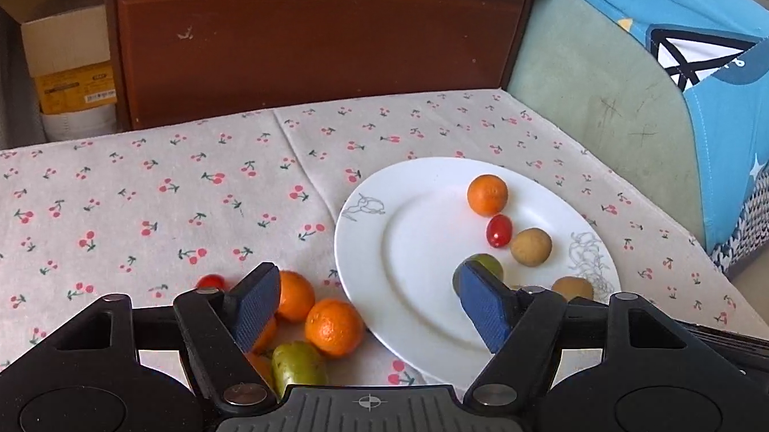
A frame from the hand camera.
**Grasp planning: width of the orange fruit at (334,327)? Measure in inches.**
1.2 inches.

**Looking at this photo, is the orange fruit at (334,327) or the cherry-print cloth at (57,227) farther from where the picture was taken?**
The cherry-print cloth.

